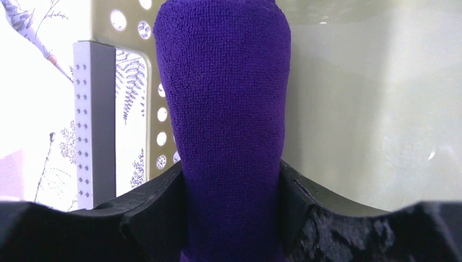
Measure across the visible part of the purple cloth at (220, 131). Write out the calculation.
Physical span ≈ 5.1 cm
Edge pixels: (173, 131), (284, 131)
Span in the image = 284 − 173 = 111 px
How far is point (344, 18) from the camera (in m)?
0.133
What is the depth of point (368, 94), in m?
0.133
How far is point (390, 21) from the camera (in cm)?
12.5
